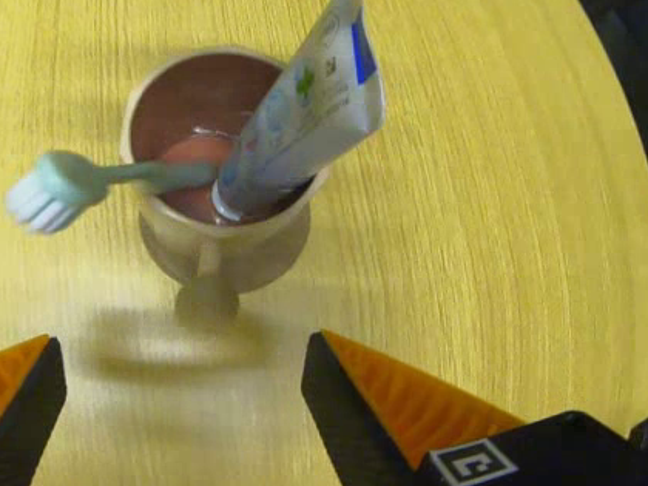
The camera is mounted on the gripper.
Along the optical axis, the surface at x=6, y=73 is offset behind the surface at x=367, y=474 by 12.2 cm.
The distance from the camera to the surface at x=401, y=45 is 31.5 cm.
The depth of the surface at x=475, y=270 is 31.8 cm.
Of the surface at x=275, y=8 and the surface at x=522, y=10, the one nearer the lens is the surface at x=275, y=8.
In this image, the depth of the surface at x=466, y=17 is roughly 33.6 cm.
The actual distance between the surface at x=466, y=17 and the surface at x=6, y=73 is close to 33.3 cm.
